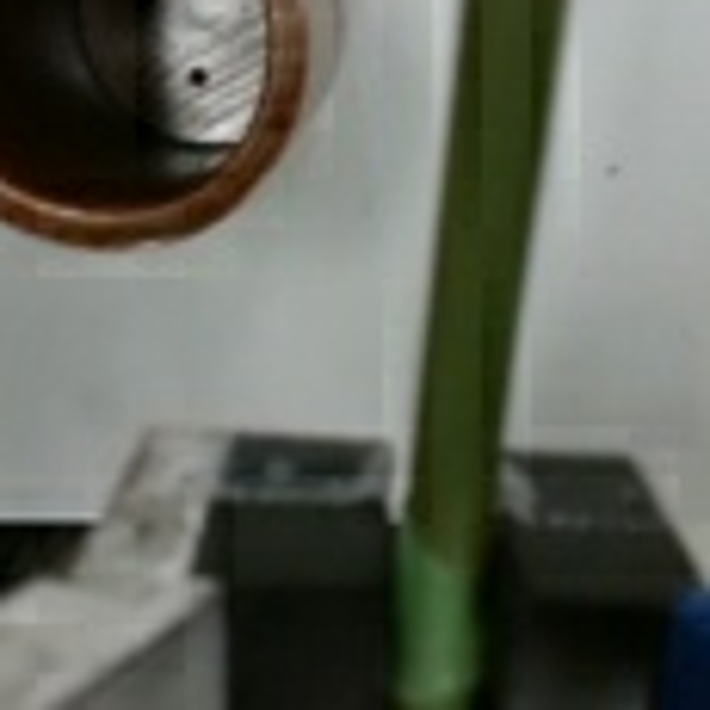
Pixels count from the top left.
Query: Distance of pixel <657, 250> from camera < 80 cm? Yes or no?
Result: Yes
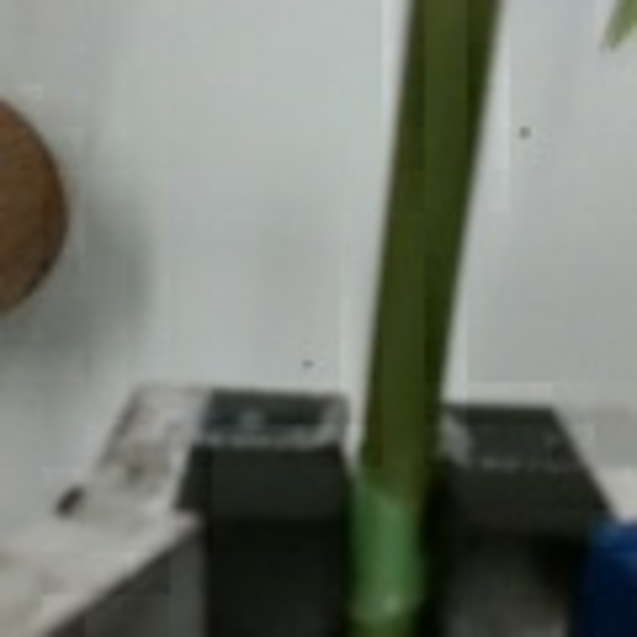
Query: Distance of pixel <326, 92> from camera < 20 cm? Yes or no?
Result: No
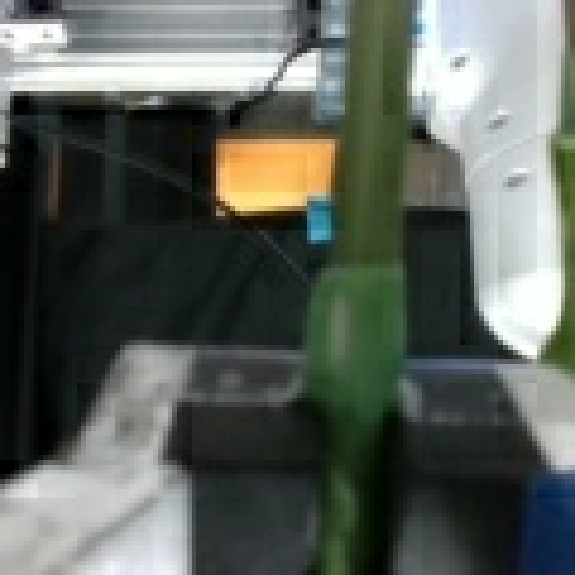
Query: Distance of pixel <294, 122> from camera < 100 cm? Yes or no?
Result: No
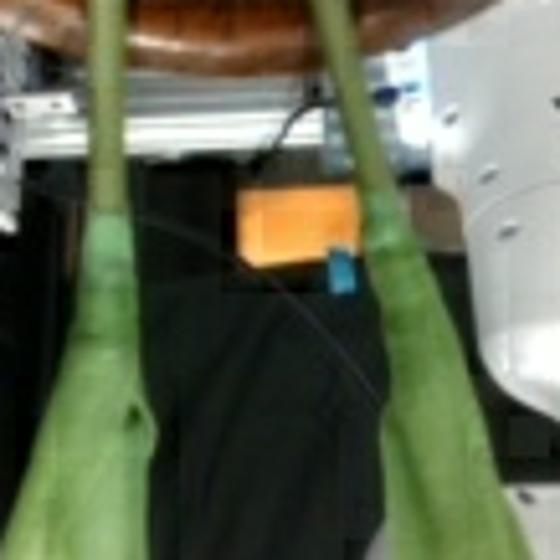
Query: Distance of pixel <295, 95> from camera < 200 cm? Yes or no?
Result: Yes
